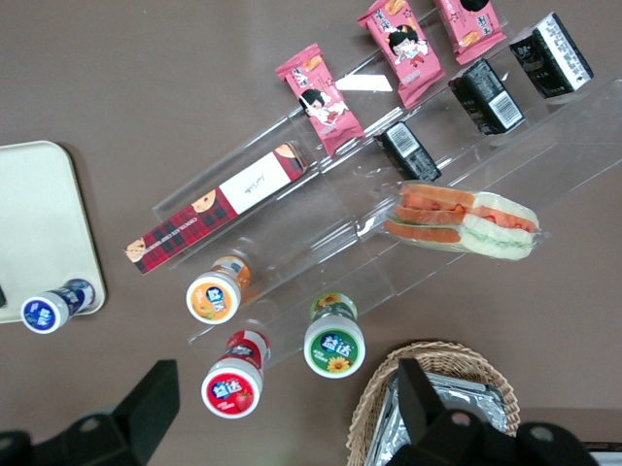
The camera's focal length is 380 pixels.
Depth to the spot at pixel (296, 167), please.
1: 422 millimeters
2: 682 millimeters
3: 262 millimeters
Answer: 1
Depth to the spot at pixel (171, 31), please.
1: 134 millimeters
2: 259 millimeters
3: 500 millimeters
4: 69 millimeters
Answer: 3
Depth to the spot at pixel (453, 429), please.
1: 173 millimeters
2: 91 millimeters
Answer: 2
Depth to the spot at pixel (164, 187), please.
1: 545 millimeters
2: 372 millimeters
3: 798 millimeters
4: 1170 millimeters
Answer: 1
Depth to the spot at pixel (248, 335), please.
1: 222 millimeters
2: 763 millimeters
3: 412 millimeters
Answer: 3
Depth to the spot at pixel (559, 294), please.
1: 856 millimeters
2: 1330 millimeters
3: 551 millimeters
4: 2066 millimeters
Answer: 3
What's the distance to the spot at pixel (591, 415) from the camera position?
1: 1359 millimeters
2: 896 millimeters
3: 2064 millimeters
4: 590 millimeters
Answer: 4
